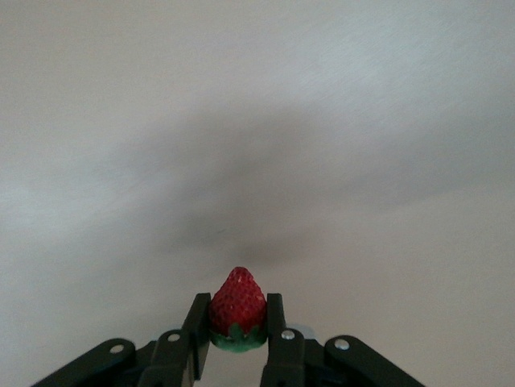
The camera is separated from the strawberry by 139mm.
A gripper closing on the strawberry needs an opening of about 26mm.
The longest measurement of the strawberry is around 39mm.
